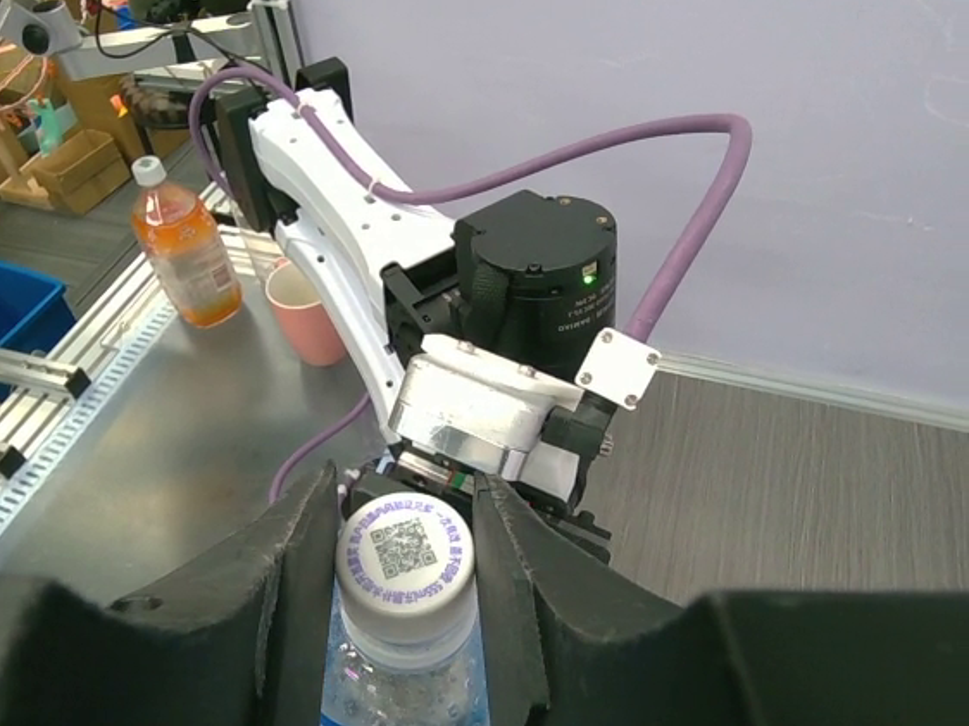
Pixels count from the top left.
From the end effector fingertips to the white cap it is 1.9 centimetres.
